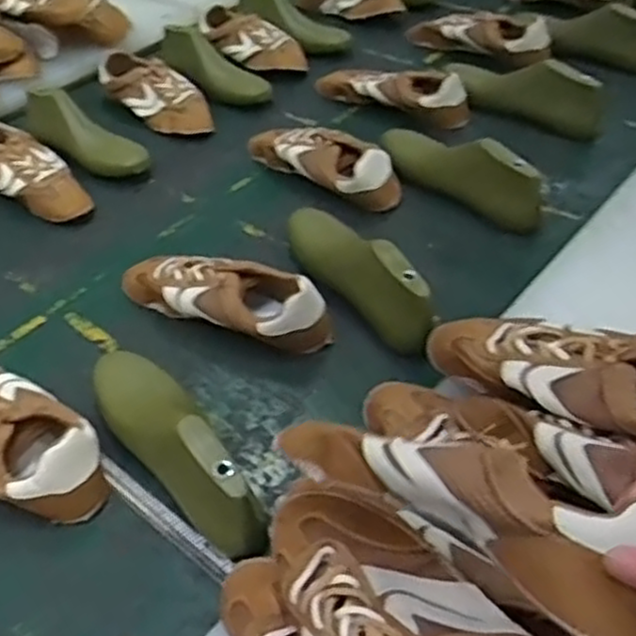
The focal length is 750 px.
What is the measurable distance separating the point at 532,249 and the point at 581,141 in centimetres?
26.9

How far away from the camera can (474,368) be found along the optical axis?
0.63m

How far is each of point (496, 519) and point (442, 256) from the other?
58.6cm

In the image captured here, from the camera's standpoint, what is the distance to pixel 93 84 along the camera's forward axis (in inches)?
47.52

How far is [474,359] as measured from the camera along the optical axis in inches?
24.96

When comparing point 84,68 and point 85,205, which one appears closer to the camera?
point 85,205

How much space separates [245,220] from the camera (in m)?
1.00

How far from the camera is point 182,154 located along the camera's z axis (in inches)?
43.79

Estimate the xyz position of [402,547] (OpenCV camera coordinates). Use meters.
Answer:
(0.052, 0.148, 0.513)

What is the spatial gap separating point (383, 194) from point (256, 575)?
0.59 meters

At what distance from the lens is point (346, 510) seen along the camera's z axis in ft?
1.73

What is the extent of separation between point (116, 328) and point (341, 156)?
1.294 feet

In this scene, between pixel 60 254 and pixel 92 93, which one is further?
pixel 92 93

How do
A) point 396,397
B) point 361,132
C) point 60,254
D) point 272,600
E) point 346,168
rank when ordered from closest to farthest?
point 272,600, point 396,397, point 60,254, point 346,168, point 361,132

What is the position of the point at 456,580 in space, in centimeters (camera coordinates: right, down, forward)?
(8.4, 16.4, 50.6)

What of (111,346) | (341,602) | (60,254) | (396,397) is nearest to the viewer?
(341,602)

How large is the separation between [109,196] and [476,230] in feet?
1.63

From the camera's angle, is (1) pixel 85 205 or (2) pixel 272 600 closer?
(2) pixel 272 600

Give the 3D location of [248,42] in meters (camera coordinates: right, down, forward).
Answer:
(-0.124, -0.493, 1.309)

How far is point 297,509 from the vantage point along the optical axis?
545 mm

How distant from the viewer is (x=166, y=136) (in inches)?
44.87

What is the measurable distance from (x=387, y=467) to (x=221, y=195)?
2.198 feet

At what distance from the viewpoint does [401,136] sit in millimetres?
1062
